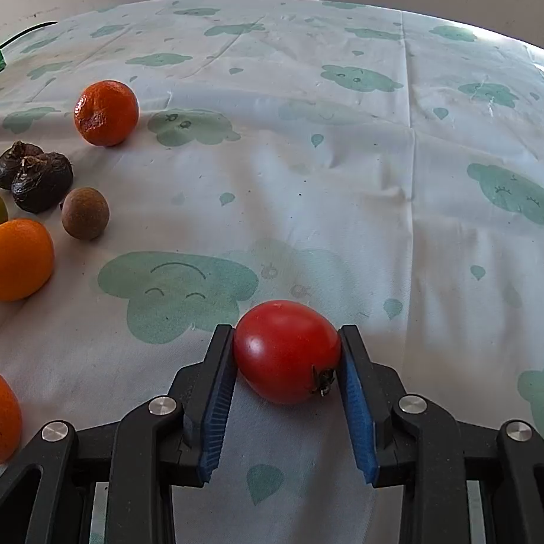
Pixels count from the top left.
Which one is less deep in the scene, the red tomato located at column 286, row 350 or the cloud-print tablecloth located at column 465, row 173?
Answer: red tomato
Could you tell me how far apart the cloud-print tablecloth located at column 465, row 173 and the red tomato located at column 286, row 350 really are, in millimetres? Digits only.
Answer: 154
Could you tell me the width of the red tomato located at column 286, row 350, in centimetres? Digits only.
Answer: 2.8
